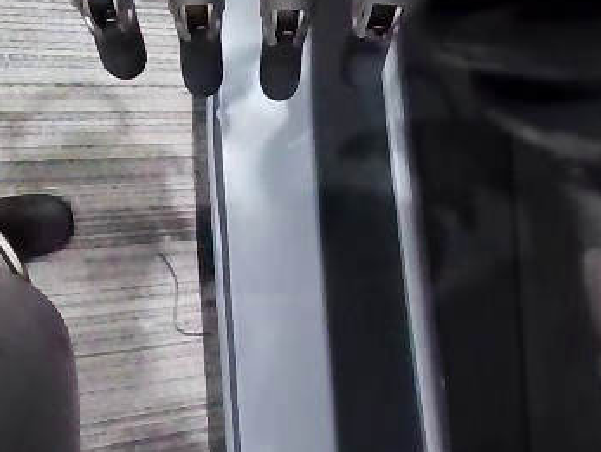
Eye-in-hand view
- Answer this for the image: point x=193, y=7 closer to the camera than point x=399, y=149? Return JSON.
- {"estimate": true}
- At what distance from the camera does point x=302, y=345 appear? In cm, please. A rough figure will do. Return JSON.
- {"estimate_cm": 49}
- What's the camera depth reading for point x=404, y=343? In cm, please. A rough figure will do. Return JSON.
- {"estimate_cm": 53}
